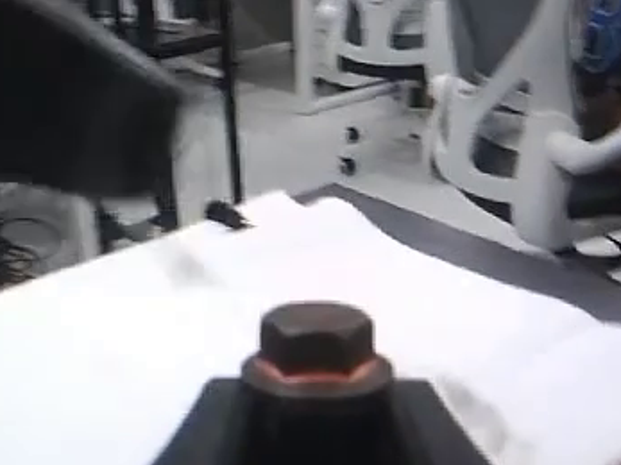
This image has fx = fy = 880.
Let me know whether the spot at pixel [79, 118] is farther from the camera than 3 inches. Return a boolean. true
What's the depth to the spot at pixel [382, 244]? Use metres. 0.822 metres
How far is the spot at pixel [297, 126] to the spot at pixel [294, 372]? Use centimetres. 366.7 centimetres
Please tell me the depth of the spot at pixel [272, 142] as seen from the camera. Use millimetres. 3579 millimetres
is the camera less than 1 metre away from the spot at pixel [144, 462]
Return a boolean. true
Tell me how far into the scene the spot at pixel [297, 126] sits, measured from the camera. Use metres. 3.752 metres
